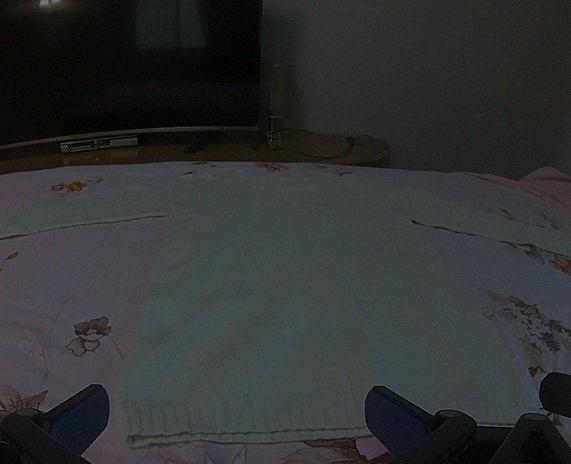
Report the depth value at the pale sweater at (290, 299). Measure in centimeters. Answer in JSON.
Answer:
{"result_cm": 39.0}
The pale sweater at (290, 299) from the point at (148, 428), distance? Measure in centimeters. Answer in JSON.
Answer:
{"result_cm": 19.8}
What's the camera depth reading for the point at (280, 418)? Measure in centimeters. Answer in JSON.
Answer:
{"result_cm": 25.7}
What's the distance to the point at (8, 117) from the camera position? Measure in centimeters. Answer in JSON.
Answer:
{"result_cm": 104.4}
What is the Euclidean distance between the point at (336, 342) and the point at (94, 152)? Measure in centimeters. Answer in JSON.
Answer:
{"result_cm": 111.9}
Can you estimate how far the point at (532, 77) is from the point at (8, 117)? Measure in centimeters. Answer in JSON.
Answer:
{"result_cm": 212.5}
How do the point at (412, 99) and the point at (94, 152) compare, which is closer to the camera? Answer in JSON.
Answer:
{"result": "point at (94, 152)"}
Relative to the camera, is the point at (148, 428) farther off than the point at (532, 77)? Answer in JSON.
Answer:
{"result": false}
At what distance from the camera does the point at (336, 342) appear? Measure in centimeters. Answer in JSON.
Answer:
{"result_cm": 33.9}
